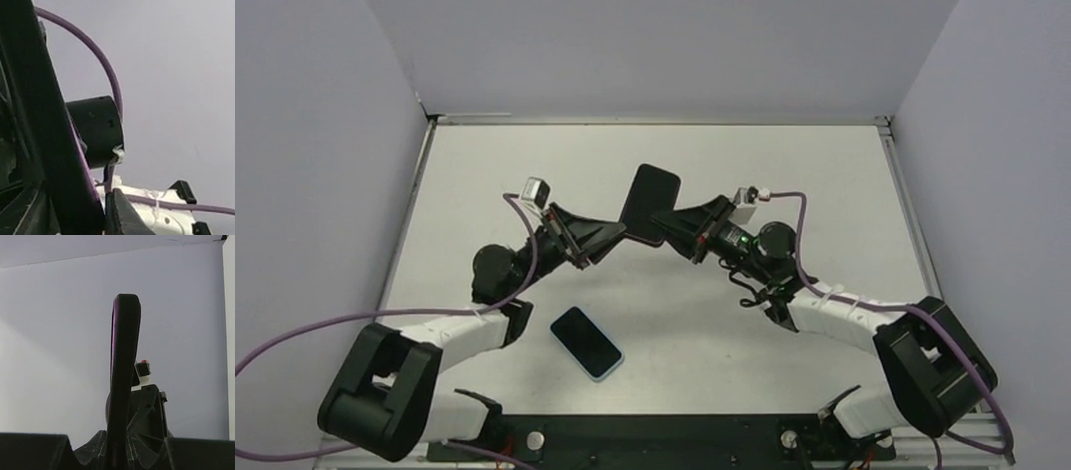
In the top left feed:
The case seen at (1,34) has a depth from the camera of 13.4 cm.
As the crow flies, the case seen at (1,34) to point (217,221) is 88.1 cm.
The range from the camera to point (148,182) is 89.5 cm.
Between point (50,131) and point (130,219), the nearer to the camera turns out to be point (130,219).
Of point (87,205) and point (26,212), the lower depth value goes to point (26,212).
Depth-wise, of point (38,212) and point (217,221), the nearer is point (38,212).
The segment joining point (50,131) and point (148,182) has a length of 77.3 cm.
